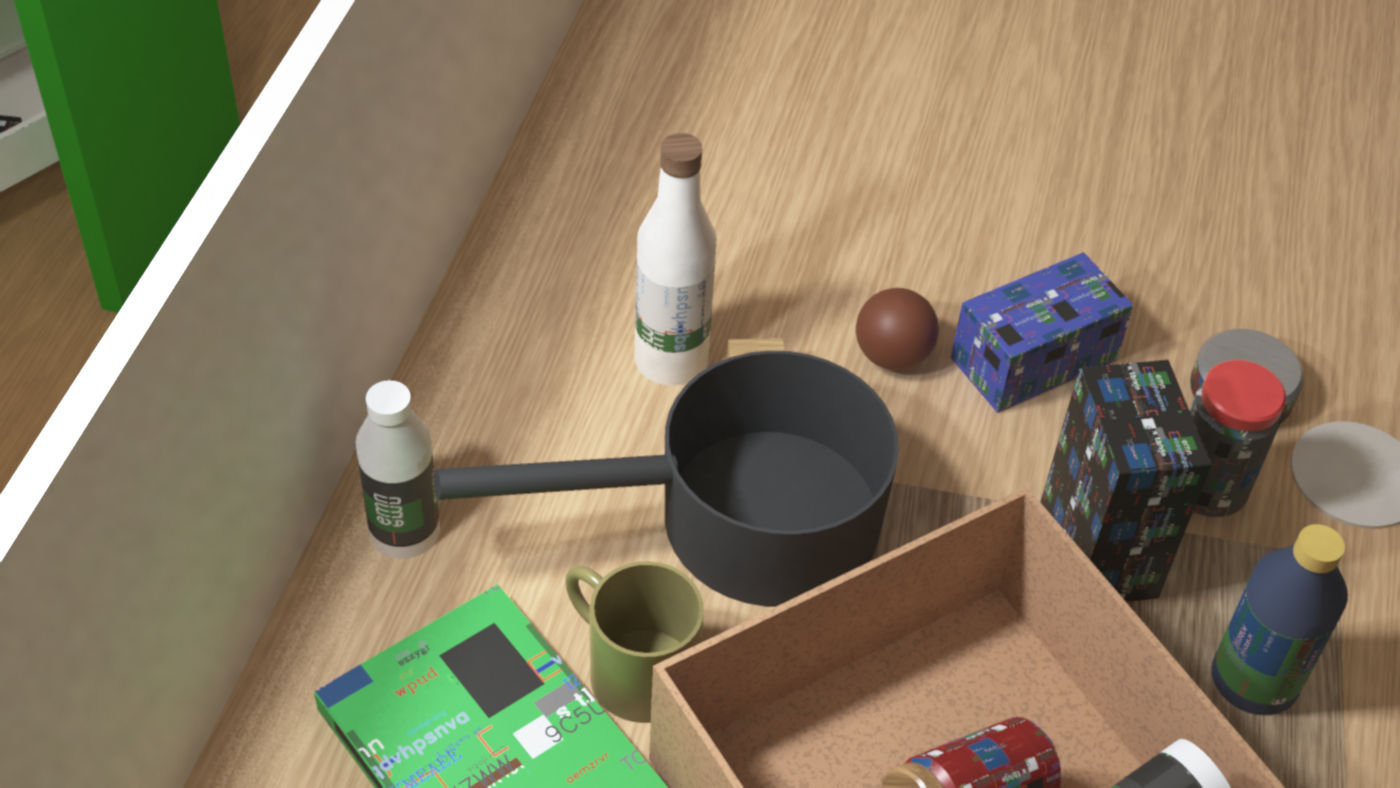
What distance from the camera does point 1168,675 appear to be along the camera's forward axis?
127.9cm

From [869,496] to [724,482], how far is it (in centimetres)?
11.2

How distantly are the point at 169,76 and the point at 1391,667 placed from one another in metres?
1.969

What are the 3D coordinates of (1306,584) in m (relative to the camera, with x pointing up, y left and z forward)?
(-0.126, -0.401, 1.292)

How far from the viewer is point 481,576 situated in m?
1.438

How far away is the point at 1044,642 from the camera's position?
1414mm

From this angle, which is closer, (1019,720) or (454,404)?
(1019,720)

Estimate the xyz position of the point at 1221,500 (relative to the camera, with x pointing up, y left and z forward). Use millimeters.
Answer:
(-81, -395, 1479)

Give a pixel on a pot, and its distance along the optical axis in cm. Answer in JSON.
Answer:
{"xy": [751, 470], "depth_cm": 150.7}

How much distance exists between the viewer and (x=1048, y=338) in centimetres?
152.2

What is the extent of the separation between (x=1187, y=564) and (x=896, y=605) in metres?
0.251

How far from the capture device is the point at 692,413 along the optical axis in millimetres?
1468

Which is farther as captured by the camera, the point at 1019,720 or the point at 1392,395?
the point at 1392,395

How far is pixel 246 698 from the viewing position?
1364mm

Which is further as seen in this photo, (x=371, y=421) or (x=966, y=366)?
(x=966, y=366)

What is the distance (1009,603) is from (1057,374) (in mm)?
220

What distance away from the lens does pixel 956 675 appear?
139.7 centimetres

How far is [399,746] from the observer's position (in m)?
1.317
